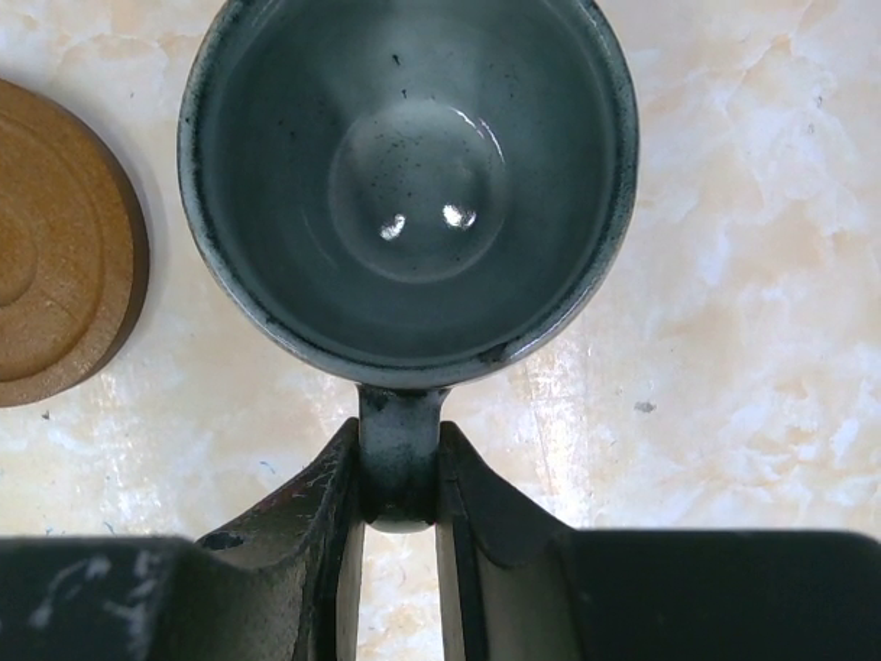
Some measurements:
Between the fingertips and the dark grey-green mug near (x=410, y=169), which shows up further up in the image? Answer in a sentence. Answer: In the image, the dark grey-green mug near (x=410, y=169) appears further up.
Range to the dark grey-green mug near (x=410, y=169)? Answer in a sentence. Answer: Relative to the camera, the dark grey-green mug near (x=410, y=169) sits at a depth of 13.3 cm.
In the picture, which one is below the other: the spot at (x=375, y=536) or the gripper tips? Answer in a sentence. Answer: The spot at (x=375, y=536) appears below the gripper tips in the picture.
